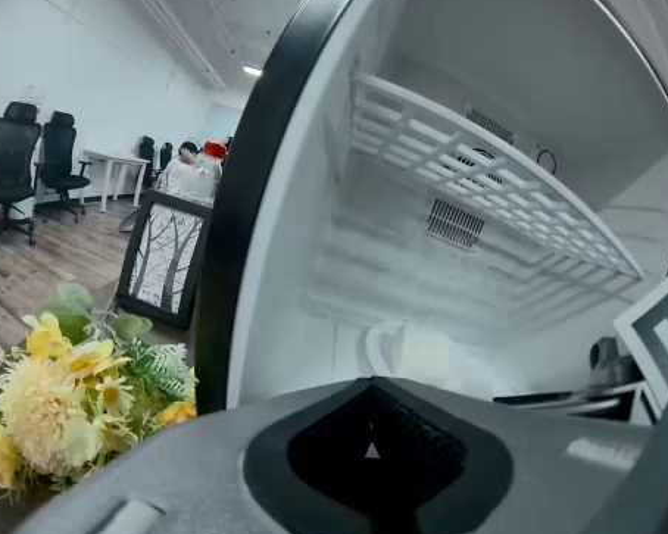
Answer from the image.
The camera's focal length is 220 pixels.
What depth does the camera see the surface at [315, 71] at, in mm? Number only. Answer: 75
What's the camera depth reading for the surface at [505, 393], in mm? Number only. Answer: 207
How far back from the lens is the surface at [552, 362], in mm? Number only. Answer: 204
